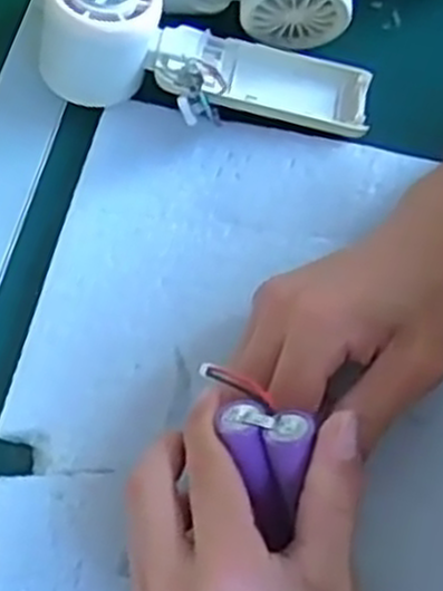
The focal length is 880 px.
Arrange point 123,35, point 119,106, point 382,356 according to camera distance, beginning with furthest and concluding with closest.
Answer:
point 119,106
point 123,35
point 382,356

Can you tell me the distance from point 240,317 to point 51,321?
0.277ft

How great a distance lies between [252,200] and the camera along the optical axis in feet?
1.383

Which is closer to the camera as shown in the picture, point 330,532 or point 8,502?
point 330,532

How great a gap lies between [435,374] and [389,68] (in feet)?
0.612

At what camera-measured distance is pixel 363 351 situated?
341mm

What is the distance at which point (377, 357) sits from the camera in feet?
1.122

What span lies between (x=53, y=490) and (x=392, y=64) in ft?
0.891

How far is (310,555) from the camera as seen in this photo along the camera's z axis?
303mm

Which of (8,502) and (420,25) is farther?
(420,25)

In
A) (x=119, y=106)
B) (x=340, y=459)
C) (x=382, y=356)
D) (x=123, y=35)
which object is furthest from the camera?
(x=119, y=106)

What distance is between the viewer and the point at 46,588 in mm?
358

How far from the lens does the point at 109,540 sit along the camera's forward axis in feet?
1.205

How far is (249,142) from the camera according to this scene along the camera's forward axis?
430 millimetres

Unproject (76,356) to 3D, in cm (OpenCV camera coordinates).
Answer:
(-6.4, 2.6, 39.1)

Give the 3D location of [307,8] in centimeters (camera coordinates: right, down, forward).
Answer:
(4.3, -14.2, 43.1)

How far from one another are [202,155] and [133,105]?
0.046 meters

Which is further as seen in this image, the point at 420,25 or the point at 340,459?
the point at 420,25

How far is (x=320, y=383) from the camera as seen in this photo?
13.24 inches

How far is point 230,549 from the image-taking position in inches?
11.50

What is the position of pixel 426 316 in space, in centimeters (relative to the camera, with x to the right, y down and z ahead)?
(7.6, 0.7, 34.5)

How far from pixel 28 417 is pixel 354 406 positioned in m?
0.137

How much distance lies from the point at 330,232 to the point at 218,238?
0.170ft
